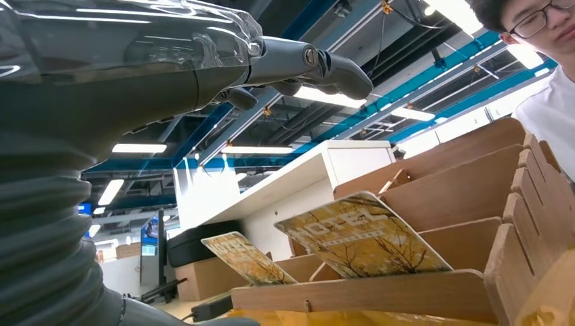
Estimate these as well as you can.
**Depth reading at the surface at (217, 231)? I need it in mm. Digits only.**
1002

**Depth reading at the surface at (276, 310)? I need it in mm. Digits only.**
183

**Depth reading at the surface at (367, 310)? I need it in mm. Digits only.**
130

**Find the real distance, not the image one, between the surface at (217, 231) and the surface at (367, 310). I need it in mm. Digits only.**
931

